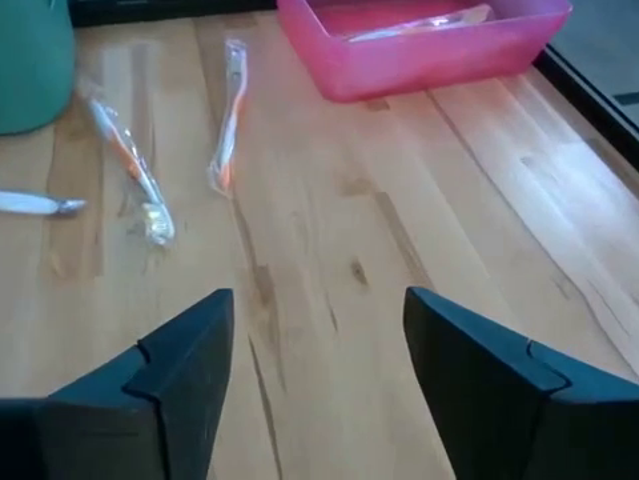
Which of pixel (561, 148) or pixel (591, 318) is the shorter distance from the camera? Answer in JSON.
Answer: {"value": "pixel (591, 318)"}
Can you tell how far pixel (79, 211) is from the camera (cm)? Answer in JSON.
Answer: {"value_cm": 31.2}
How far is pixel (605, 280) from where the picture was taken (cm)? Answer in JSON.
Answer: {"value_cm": 32.4}
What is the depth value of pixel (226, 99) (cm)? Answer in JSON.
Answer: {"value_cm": 40.4}
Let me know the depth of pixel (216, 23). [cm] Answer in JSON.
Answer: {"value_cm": 48.1}
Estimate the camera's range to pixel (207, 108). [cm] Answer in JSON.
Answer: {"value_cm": 39.3}
